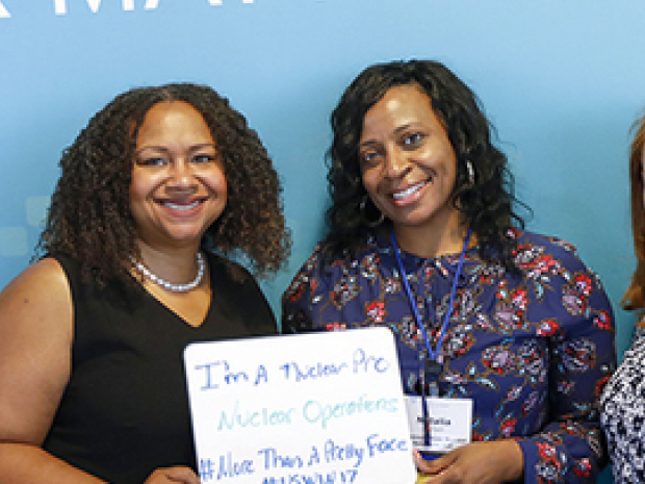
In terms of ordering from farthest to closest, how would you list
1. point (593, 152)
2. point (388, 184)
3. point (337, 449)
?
point (593, 152)
point (388, 184)
point (337, 449)

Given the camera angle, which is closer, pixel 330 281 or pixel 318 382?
pixel 318 382

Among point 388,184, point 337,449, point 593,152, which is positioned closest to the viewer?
point 337,449

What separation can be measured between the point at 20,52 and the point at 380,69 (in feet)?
3.06

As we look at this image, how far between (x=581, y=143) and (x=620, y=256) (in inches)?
12.2

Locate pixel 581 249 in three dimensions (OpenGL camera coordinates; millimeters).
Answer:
(657, -19, -2299)

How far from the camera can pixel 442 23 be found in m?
2.20

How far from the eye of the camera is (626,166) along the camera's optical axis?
227 centimetres

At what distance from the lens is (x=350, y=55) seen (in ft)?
7.20

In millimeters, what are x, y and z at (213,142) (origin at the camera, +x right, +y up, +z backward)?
(-224, 205, -1749)

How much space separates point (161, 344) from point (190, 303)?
0.13 m

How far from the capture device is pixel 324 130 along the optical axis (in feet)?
7.31

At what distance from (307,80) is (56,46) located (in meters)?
0.66

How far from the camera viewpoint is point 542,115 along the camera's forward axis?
2.25 m

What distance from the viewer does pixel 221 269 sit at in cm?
186

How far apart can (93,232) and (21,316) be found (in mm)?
217

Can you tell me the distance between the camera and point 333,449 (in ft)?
5.28

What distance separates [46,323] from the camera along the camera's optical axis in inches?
60.9

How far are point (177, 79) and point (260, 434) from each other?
102 cm

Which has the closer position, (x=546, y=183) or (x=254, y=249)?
(x=254, y=249)

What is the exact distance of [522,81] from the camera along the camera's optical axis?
223cm

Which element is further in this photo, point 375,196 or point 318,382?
point 375,196

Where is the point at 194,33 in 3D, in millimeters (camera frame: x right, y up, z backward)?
(-331, 532, -2179)
